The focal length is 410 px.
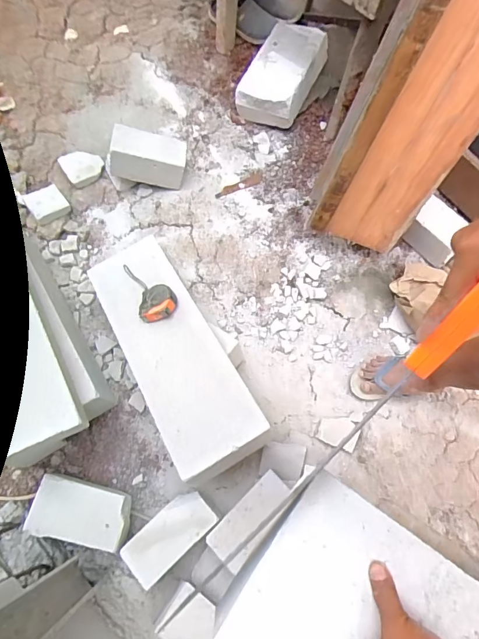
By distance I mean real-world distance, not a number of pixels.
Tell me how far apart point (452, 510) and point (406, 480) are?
0.409 ft

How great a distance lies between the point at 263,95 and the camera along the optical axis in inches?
48.50

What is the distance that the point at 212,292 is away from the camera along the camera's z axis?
1.192 metres

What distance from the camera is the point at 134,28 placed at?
4.904ft

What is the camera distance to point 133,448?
41.36 inches

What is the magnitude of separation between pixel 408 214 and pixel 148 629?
3.836 feet

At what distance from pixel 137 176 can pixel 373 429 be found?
97.6cm

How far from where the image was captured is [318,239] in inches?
50.31

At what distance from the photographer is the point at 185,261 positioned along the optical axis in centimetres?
119.9

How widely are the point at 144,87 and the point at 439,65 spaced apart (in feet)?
3.129

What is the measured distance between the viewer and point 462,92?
821mm

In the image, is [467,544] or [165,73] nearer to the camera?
[467,544]

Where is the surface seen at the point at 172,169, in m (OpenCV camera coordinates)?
(-0.193, -0.435, 1.175)

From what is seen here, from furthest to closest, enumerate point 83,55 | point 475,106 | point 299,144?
1. point 83,55
2. point 299,144
3. point 475,106

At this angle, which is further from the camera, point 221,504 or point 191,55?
point 191,55

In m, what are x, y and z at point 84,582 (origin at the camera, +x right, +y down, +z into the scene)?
(-0.333, 0.564, 0.869)

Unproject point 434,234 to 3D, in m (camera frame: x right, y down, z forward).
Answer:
(0.557, -0.244, 1.160)

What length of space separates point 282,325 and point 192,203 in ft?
1.499

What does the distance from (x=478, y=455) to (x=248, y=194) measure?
98.3 centimetres

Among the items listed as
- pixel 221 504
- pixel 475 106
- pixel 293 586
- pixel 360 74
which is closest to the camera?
pixel 293 586

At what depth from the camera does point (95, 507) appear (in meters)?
0.898

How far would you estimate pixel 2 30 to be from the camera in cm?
153.3
